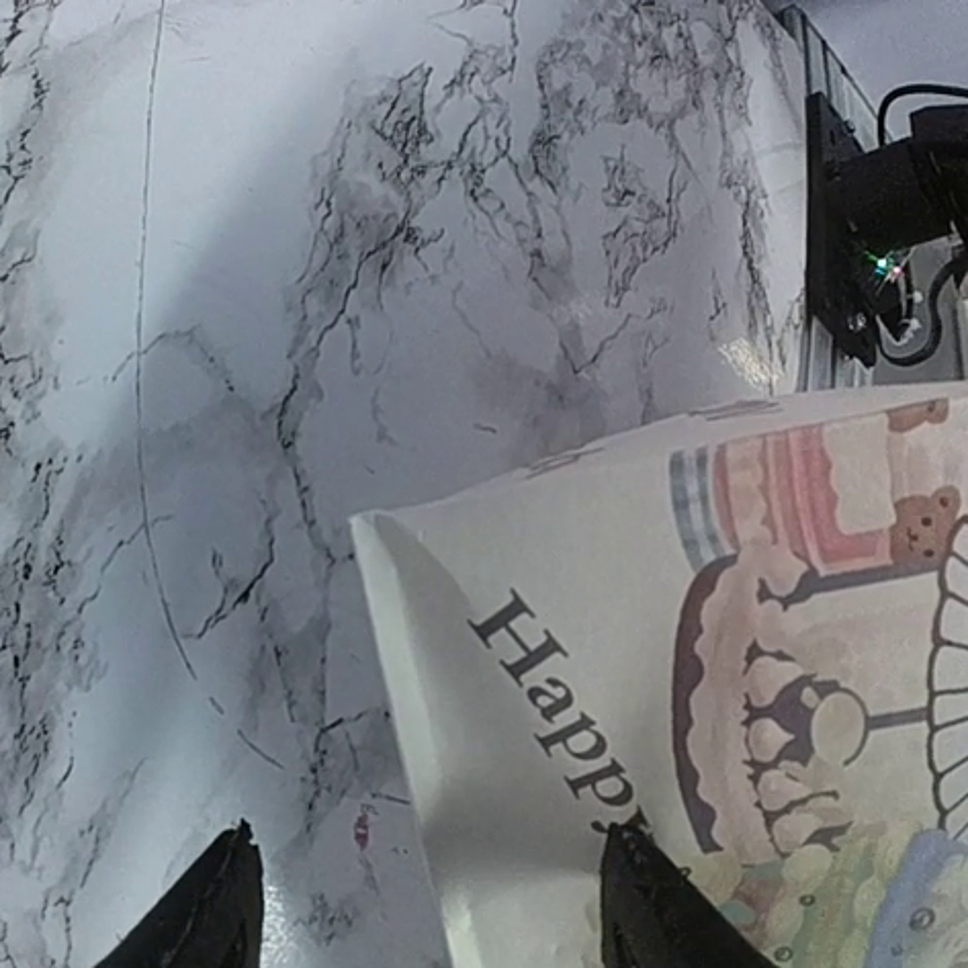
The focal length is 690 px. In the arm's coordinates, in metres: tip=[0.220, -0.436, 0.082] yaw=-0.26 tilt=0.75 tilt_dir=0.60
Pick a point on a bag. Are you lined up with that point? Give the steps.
Bag: at (764, 625)
Spot straight below the gripper: (275, 761)
Gap right in the image ≈ 0.031 m
Gap up in the image ≈ 0.036 m
Image right, in the arm's axes = (cos(yaw), sin(yaw)) = (cos(-0.26), sin(-0.26)) = (0.966, -0.257)
Image up, in the arm's axes = (-sin(yaw), cos(yaw)) = (0.257, 0.966)
Move = gap right × image right + gap up × image up = 0.031 × (0.966, -0.257) + 0.036 × (0.257, 0.966) = (0.039, 0.027) m
New position = tip + move = (0.220, -0.436) + (0.039, 0.027) = (0.259, -0.409) m
Distance to move = √(0.039² + 0.027²) = 0.047 m
Lined up (within 0.02 m)? 0.047 ≥ 0.02, so no
